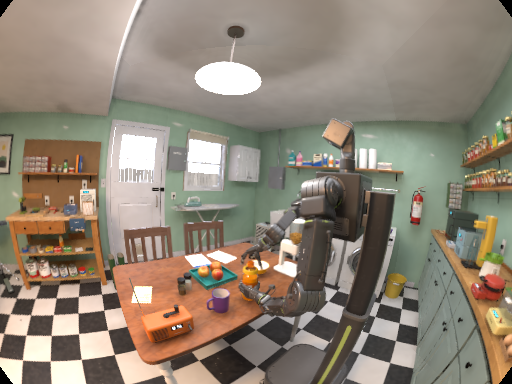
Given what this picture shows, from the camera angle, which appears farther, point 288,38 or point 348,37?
point 288,38

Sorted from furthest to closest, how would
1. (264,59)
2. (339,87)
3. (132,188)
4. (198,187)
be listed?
(198,187), (132,188), (339,87), (264,59)

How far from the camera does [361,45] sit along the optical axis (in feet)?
2.936

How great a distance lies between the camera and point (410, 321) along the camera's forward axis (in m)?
1.160

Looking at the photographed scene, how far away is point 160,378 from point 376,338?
5.956 ft

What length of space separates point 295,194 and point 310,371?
9.307ft

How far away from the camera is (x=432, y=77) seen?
87.1 cm

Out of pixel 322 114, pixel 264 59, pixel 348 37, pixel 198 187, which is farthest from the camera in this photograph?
pixel 198 187

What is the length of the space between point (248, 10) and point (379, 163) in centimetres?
225.5

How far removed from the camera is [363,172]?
8.085 ft

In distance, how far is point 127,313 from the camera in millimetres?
551

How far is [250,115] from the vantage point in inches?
112.61

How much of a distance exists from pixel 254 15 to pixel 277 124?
2494mm

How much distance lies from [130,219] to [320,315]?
2720mm

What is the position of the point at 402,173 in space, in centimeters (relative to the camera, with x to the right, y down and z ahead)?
(193.8, -24.5, 193.2)

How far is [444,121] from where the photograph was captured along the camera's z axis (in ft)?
4.857

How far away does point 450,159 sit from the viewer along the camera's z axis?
4.900 feet

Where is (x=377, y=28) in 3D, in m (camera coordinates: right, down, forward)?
(0.771, -1.037, 0.672)

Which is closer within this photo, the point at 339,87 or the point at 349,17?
the point at 349,17

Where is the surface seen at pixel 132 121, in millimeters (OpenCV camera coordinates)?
(-1754, -1001, 2118)

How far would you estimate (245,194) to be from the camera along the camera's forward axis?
3844mm

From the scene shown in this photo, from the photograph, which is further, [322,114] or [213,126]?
[213,126]

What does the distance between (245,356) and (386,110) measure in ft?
9.933
